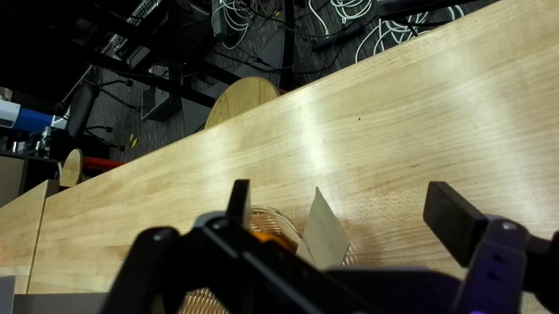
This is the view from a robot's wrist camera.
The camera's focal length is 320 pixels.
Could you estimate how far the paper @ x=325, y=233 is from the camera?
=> 20.0 centimeters.
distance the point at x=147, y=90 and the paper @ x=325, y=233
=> 243.1 centimeters.
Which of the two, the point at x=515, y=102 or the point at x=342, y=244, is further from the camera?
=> The point at x=515, y=102.
